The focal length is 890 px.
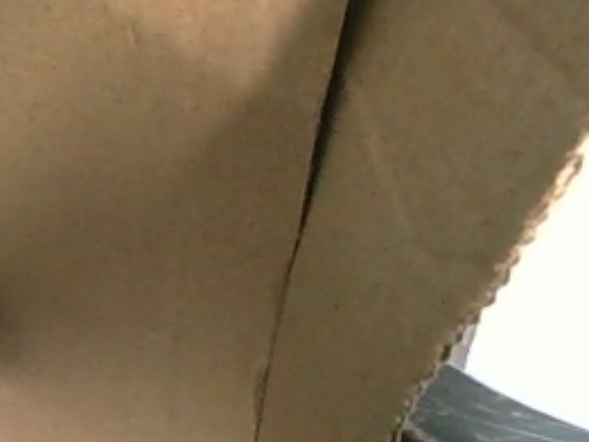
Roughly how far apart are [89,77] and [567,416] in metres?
0.525

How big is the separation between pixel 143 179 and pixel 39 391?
4.9 cm

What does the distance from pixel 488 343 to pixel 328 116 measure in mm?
521

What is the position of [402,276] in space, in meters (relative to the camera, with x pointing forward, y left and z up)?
(0.076, -0.009, -0.004)

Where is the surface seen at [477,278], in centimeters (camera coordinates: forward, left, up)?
(6.6, -1.3, -0.4)

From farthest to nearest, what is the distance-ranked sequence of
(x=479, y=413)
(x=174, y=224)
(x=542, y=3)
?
(x=174, y=224), (x=479, y=413), (x=542, y=3)

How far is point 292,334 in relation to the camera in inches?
4.31

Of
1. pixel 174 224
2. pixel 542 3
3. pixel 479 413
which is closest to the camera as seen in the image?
pixel 542 3

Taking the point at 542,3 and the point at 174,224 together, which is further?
the point at 174,224

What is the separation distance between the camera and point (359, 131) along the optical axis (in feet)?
0.295

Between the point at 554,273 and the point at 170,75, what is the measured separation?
52.3cm

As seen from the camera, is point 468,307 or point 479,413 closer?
point 468,307

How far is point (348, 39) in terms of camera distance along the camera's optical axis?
9.7cm

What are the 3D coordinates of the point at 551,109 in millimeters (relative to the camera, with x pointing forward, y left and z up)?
(60, -16, 7)

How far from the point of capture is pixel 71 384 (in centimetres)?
13.6

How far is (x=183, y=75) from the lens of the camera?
0.329ft

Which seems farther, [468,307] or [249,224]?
[249,224]

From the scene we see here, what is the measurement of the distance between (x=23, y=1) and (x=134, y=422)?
6.8cm

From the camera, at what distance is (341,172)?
9.4 centimetres

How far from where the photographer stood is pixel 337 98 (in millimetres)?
98

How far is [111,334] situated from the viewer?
5.00 inches

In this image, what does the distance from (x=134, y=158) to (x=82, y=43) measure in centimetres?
1.6

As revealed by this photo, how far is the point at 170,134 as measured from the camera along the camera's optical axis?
0.345 ft
